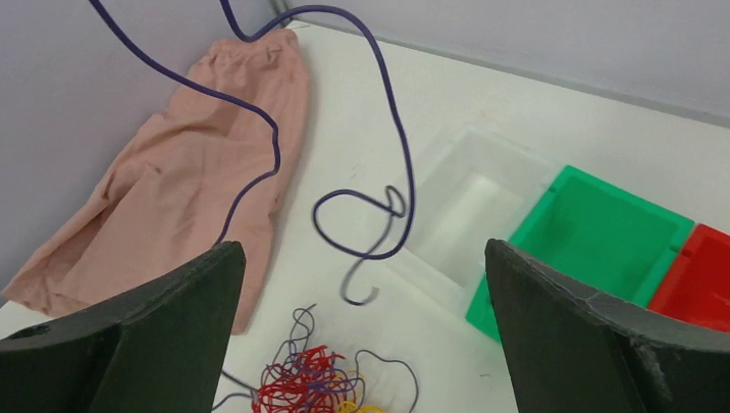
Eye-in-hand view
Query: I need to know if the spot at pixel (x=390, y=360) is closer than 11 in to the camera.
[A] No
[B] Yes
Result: A
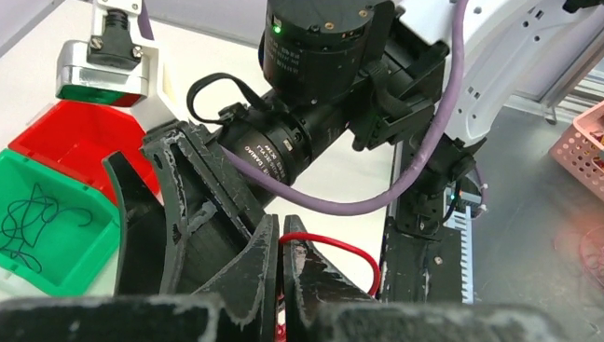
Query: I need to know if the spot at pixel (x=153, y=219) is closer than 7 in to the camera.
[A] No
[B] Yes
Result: A
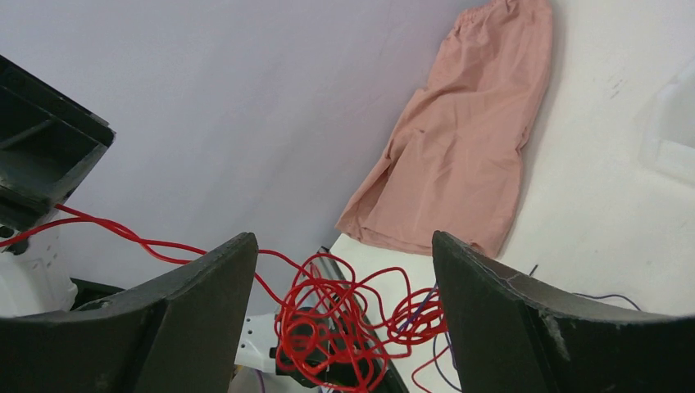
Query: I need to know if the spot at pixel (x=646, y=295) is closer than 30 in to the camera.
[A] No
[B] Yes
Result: B
